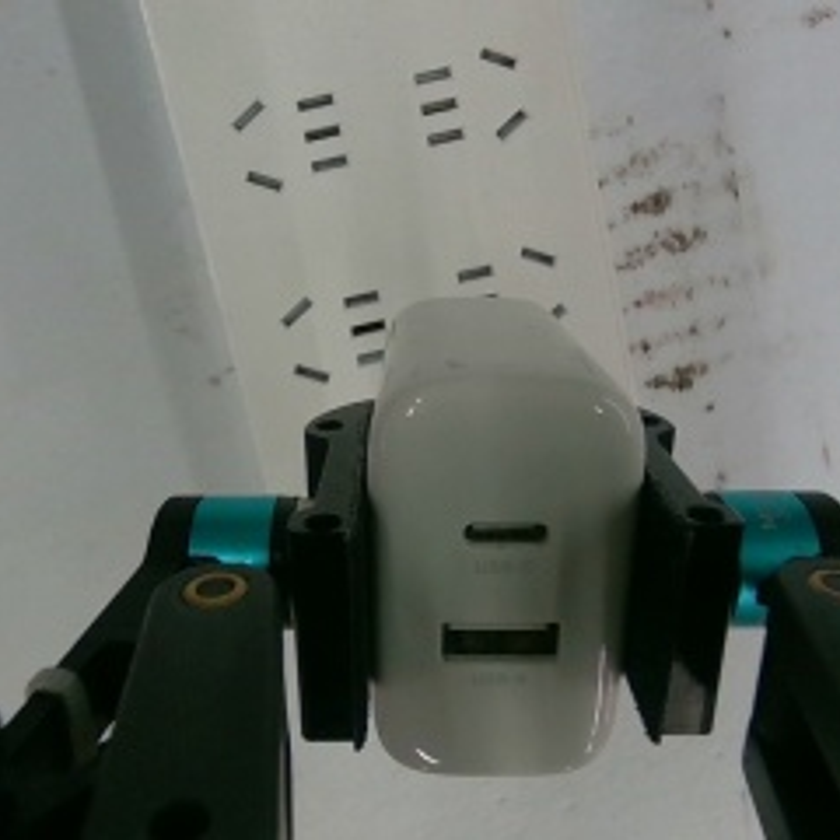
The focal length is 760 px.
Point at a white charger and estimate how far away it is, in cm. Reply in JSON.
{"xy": [509, 439], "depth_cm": 8.1}
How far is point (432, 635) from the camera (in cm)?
8.8
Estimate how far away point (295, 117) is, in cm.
15.9
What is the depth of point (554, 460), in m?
0.082
